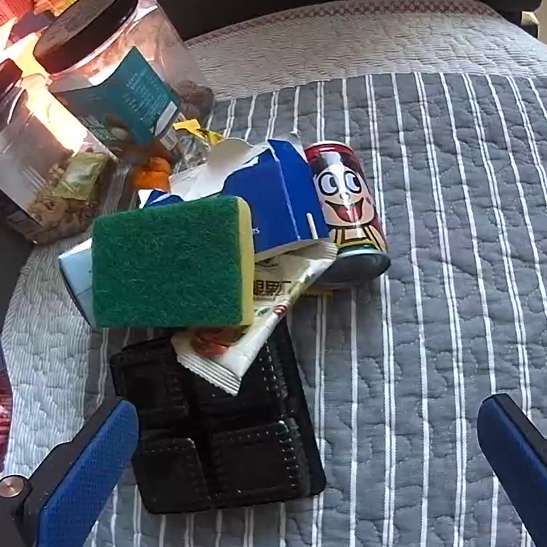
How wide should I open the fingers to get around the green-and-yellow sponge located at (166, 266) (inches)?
2.3 inches.
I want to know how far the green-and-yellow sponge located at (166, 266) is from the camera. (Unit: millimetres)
183 millimetres.
